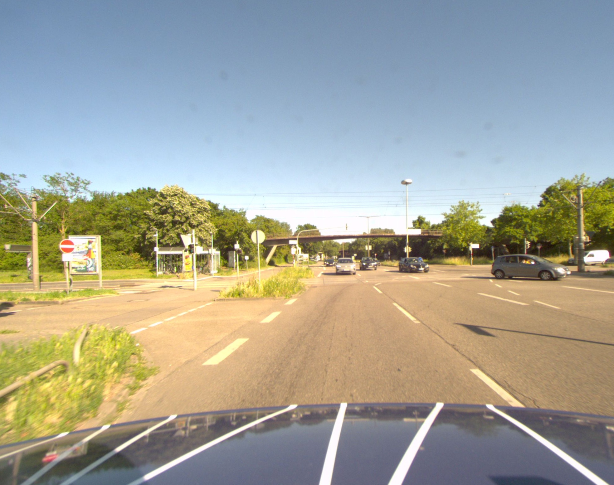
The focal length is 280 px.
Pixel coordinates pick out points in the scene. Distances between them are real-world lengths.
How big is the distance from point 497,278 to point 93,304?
73.8 ft

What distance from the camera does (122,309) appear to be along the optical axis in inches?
453

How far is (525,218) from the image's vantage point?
46888 millimetres

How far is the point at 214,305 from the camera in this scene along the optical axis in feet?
38.5

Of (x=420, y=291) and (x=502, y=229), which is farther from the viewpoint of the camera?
(x=502, y=229)

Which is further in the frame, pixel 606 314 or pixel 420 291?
pixel 420 291

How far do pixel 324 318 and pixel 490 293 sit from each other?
8321 millimetres

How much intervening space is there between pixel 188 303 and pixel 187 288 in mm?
7899

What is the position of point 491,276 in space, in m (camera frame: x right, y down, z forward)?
(12.21, 2.23, 17.06)

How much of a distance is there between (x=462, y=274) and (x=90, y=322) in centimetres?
2307

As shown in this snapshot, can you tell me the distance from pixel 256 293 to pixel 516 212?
55.2m

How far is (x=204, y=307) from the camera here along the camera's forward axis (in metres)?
11.3

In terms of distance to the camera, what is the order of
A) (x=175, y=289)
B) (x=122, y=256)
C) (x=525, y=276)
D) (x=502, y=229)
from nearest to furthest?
(x=525, y=276)
(x=175, y=289)
(x=122, y=256)
(x=502, y=229)

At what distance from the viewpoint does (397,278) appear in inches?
819

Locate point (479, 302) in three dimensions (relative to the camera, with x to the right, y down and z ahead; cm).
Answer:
(616, 211, 920)

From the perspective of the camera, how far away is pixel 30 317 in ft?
34.3

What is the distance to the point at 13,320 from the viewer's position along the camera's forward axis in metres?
9.96

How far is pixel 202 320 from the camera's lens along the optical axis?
28.9 ft

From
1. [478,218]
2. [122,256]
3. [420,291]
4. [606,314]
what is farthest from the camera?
[478,218]

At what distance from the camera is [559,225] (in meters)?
33.0

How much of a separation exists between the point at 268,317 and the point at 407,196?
3439 cm

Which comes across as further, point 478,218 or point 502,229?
point 502,229

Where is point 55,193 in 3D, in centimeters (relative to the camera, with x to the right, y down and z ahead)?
(-2188, -417, 2890)
